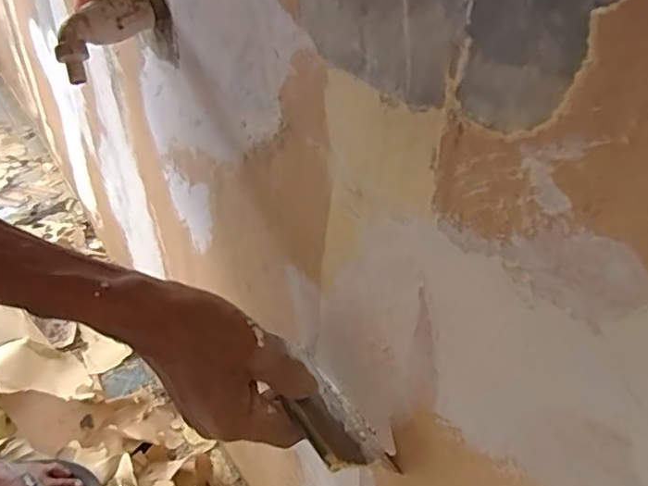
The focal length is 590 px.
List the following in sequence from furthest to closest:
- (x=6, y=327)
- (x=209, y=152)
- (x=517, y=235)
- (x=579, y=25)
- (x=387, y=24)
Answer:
(x=6, y=327) → (x=209, y=152) → (x=387, y=24) → (x=517, y=235) → (x=579, y=25)

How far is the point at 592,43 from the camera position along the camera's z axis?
0.186m

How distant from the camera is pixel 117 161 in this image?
0.833 meters

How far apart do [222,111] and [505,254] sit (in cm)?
26.8

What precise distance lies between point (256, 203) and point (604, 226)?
279 mm

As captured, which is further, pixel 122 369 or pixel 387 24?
pixel 122 369

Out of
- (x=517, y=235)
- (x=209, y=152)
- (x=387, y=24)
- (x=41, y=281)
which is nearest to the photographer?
(x=517, y=235)

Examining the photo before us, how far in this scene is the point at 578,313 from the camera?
0.223 meters

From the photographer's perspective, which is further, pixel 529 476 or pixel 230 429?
pixel 230 429

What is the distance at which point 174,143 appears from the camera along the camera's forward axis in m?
0.569

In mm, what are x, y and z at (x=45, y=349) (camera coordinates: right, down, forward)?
(-453, 173, 929)

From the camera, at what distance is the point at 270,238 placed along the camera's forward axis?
0.437m

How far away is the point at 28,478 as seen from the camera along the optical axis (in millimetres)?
719

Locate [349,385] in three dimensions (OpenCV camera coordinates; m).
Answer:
(0.017, 0.098, 0.405)

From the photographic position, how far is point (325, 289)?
0.389 metres

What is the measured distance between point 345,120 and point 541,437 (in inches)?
6.98

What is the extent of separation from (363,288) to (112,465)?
598 mm

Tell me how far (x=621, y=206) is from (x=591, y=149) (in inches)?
0.82

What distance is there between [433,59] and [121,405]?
0.779m

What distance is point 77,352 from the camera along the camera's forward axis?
3.134 ft

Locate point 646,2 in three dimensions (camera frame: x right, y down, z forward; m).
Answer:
(0.088, -0.066, 0.169)

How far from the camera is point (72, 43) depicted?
1.468 ft

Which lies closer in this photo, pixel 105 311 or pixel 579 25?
pixel 579 25
